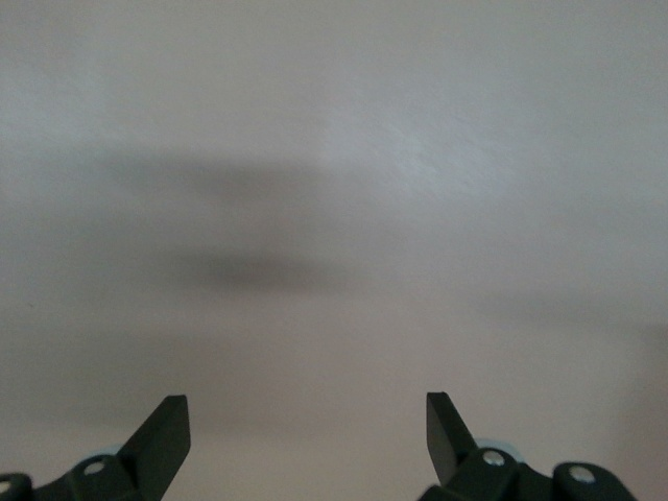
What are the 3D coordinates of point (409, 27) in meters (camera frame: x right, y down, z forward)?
(0.064, -0.196, 0.350)

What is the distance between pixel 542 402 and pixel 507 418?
0.129 feet

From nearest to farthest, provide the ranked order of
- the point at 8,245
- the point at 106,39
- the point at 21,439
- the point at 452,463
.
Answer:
the point at 452,463, the point at 106,39, the point at 8,245, the point at 21,439

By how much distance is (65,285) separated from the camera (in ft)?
1.305

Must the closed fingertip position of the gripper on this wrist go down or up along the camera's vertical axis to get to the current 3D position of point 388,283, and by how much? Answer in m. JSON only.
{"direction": "up", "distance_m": 0.029}

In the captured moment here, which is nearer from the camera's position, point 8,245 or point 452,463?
point 452,463

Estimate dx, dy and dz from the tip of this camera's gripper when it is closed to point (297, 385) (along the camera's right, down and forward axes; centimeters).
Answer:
(-2.9, 7.9, 25.4)

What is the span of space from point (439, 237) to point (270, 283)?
0.169 metres

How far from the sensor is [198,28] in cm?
35.1

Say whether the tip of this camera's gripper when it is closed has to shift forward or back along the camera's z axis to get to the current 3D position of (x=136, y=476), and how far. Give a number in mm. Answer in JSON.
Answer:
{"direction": "back", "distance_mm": 52}

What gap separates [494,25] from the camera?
349mm

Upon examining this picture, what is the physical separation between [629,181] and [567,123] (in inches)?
3.25

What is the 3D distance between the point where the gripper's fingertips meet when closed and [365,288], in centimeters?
23.8

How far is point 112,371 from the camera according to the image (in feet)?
1.364

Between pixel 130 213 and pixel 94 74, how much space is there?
4.98 inches

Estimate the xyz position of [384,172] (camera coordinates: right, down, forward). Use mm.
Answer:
(44, -74, 375)

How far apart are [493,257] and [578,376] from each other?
0.161 m

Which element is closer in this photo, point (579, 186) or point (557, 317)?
point (579, 186)

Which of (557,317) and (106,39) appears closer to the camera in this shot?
(106,39)

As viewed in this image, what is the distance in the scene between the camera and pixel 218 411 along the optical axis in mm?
425

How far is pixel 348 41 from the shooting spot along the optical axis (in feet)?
1.155

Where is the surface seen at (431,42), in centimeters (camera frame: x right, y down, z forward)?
(8.3, -18.4, 35.2)

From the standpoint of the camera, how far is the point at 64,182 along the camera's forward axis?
37.8 cm

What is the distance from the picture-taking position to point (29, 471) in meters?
0.439

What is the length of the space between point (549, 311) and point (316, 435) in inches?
10.73

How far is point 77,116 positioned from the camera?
0.366 meters

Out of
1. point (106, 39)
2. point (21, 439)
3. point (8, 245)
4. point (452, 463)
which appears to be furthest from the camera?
point (21, 439)
